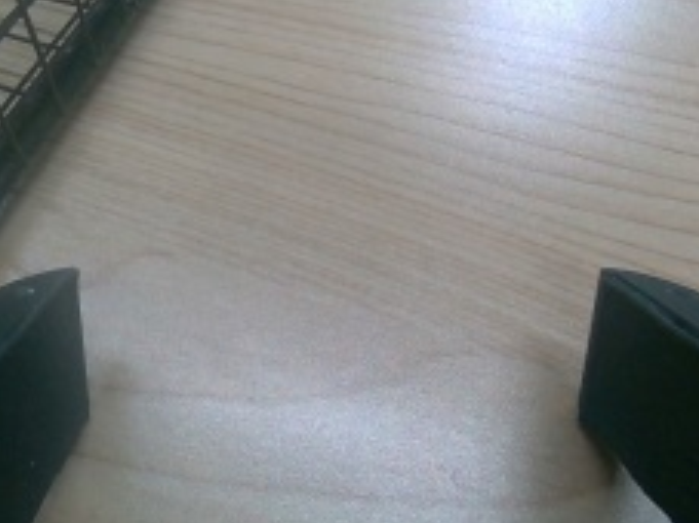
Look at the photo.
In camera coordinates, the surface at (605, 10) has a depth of 15.3 centimetres.
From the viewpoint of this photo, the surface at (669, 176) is 13.1 centimetres away.
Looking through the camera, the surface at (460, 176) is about 12.7 centimetres away.
